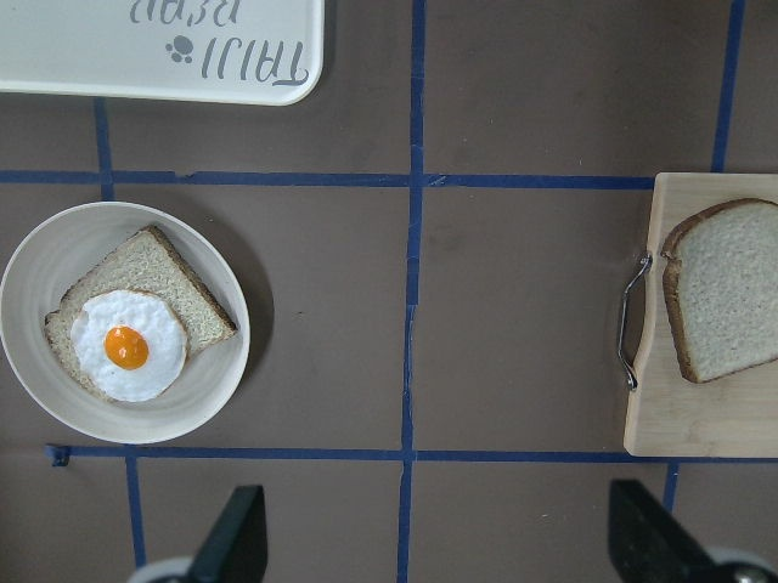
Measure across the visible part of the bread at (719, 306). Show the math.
Actual size ≈ 13.8 cm
Opposite edges: (719, 204), (719, 377)
Size in pixels = 377 - 204 = 173 px
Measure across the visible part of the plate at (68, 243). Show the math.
Actual size ≈ 19.7 cm
Opposite edges: (125, 203), (125, 442)
Size in pixels = 442 - 203 = 239 px
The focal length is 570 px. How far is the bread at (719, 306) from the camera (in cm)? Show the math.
Depth = focal length · actual size / size in pixels = 570 · 13.8 / 173 = 45.5 cm
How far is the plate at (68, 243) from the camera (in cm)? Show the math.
Depth = focal length · actual size / size in pixels = 570 · 19.7 / 239 = 47.0 cm
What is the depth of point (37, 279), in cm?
45.0
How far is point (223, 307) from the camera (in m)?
0.460
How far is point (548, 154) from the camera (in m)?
0.440
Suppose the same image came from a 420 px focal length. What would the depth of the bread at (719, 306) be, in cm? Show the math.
Depth = focal length · actual size / size in pixels = 420 · 13.8 / 173 = 33.5 cm
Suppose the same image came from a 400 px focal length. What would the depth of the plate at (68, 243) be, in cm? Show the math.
Depth = focal length · actual size / size in pixels = 400 · 19.7 / 239 = 33.0 cm
